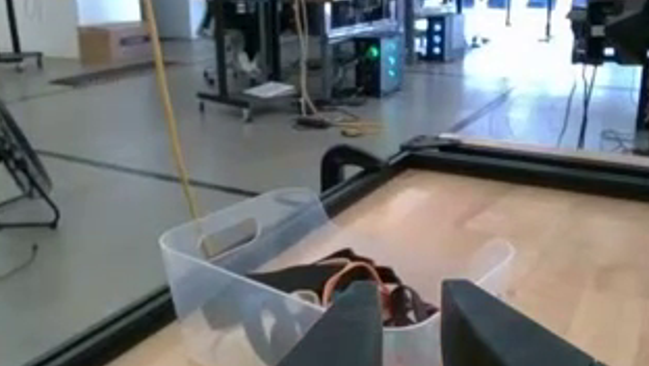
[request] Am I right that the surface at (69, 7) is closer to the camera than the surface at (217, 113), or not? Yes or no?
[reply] no
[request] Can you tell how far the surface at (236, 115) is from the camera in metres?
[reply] 4.70 meters
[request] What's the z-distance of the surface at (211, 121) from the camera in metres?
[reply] 4.59 meters
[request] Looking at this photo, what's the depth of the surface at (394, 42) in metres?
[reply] 5.04 meters
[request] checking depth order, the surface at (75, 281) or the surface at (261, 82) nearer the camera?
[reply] the surface at (75, 281)
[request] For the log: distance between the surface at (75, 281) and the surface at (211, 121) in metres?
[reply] 2.33 meters
